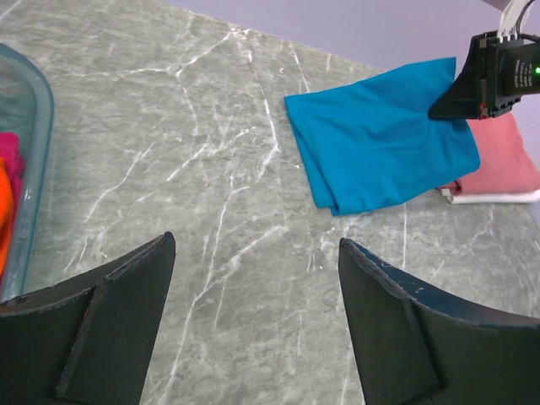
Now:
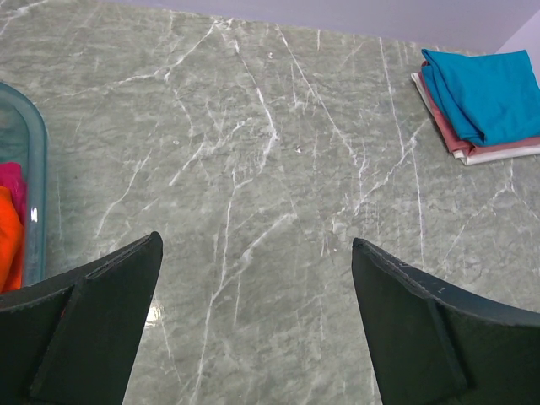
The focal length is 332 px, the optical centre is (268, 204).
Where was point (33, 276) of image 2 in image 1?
[20, 251]
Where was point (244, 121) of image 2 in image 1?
[248, 129]
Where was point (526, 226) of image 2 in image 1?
[500, 269]
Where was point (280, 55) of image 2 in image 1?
[290, 71]
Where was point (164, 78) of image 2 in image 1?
[176, 74]
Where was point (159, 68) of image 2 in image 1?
[172, 65]
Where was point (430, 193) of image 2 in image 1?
[416, 225]
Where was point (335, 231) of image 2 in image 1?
[323, 249]
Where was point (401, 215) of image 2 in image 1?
[386, 242]
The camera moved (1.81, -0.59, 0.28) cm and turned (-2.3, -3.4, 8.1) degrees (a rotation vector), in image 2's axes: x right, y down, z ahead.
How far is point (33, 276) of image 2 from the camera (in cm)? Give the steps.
Match in image 1: (20, 251)
Lens distortion: small
With the camera's turn undone = (20, 251) rotated by (2.3, 3.4, -8.1) degrees = (58, 267)
Disparity in x = 58 − 33 = 25 px
Pixels from centre = 58 − 268 = -210 px
Depth = (focal length × move right − pixels from centre × move ahead) ÷ disparity = (332 × 1.81 − (-210) × 0.28) ÷ 25 = (600.92 − (-58.8)) ÷ 25 = 659.72 ÷ 25 = 26.4 cm
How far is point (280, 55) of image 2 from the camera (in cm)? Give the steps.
Match in image 1: (290, 71)
Lens distortion: small
With the camera's turn undone = (290, 71) rotated by (2.3, 3.4, -8.1) degrees = (290, 51)
Disparity in x = 290 − 280 = 10 px
Pixels from centre = 290 − 268 = 22 px
Depth = (focal length × move right − pixels from centre × move ahead) ÷ disparity = (332 × 1.81 − 22 × 0.28) ÷ 10 = (600.92 − 6.16) ÷ 10 = 594.76 ÷ 10 = 59.5 cm
